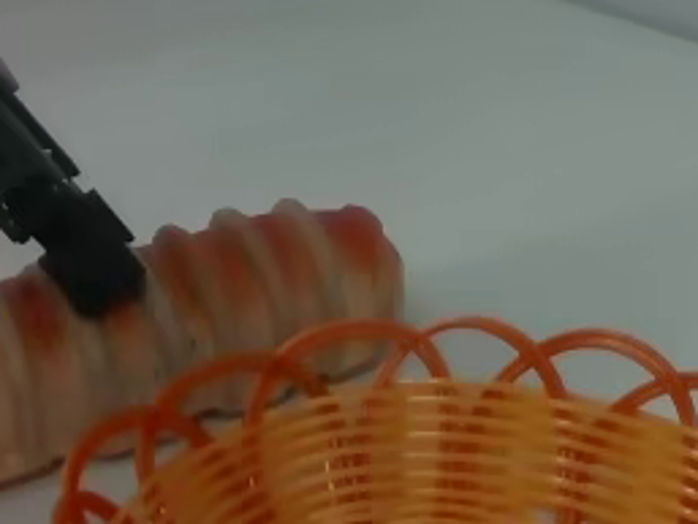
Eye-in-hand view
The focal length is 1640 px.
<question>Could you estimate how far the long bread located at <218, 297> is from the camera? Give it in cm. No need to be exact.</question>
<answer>42 cm</answer>
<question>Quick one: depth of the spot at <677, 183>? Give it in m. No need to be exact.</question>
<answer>0.54 m</answer>
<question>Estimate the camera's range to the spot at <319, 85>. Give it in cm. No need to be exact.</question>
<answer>67 cm</answer>
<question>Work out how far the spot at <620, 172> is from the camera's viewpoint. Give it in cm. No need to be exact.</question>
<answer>55 cm</answer>
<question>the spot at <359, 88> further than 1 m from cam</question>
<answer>no</answer>
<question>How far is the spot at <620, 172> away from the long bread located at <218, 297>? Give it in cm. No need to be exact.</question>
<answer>19 cm</answer>
